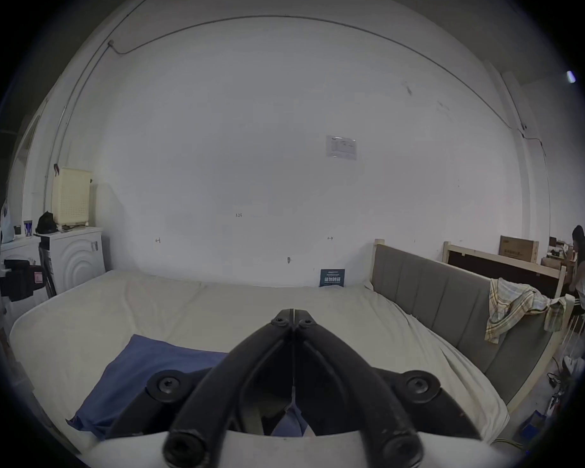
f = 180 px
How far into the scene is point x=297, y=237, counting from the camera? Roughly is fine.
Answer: 1.18 m
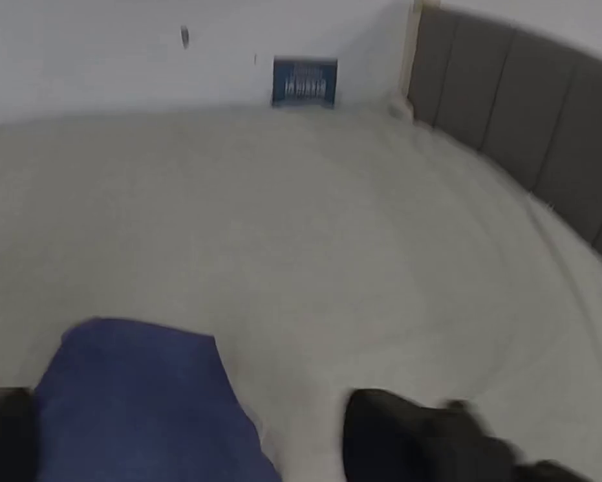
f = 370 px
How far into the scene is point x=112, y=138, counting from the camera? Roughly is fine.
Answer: 0.63 m
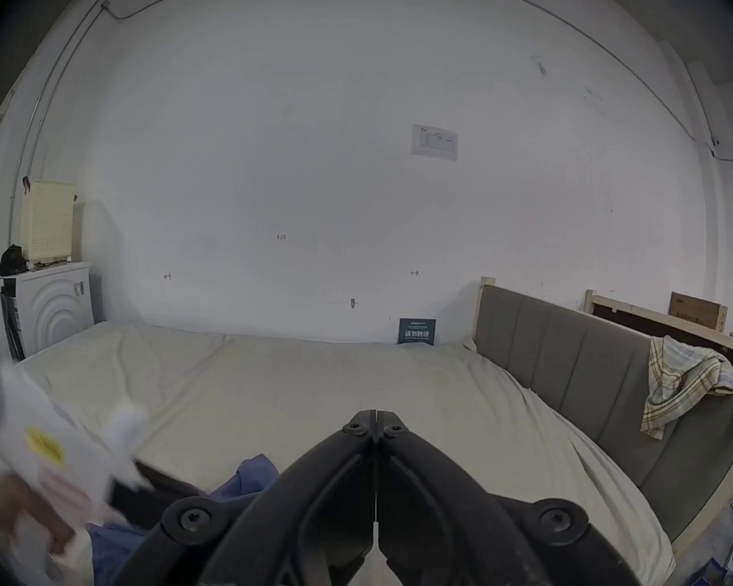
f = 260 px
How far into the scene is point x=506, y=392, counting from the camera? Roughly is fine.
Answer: 0.68 m
